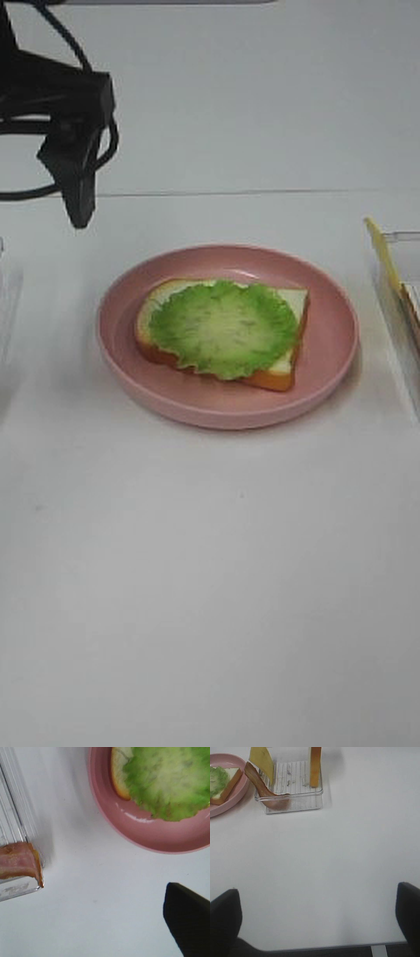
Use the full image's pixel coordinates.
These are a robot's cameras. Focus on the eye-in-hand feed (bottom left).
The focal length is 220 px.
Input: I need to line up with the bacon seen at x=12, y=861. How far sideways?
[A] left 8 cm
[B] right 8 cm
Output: A
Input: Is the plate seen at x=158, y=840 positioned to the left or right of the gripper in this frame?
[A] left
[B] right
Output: B
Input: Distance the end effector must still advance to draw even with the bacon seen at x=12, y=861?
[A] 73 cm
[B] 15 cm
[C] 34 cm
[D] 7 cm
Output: B
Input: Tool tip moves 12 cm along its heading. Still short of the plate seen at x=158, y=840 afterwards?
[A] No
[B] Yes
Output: B
